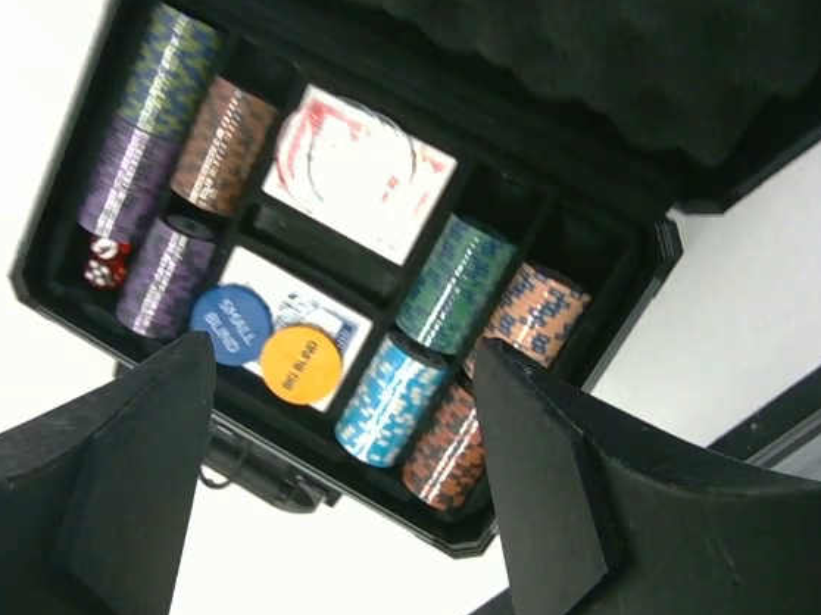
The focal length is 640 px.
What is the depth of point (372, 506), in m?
0.359
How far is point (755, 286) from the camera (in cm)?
34.5
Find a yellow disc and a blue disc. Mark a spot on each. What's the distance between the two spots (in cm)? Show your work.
Yellow disc: at (300, 359), depth ~ 37.3 cm
Blue disc: at (231, 315), depth ~ 37.8 cm
Gap across the image ~ 4.8 cm
Depth gap = 37.8 - 37.3 = 0.5 cm
Distance = sqrt(gap across the image**2 + depth gap**2) = sqrt(4.8**2 + 0.5**2) = 4.8 cm
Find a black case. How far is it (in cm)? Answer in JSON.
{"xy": [586, 200], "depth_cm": 31.6}
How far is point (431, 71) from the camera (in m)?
0.300
